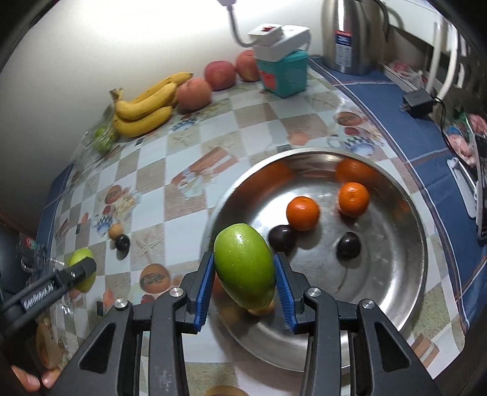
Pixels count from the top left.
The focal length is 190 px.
The width across the bigger green fruit at column 244, row 266 works out to 3.4 cm.
Comparing how far the bigger green fruit at column 244, row 266 and the metal bowl at column 388, row 273 are from the camera, the farther is the metal bowl.
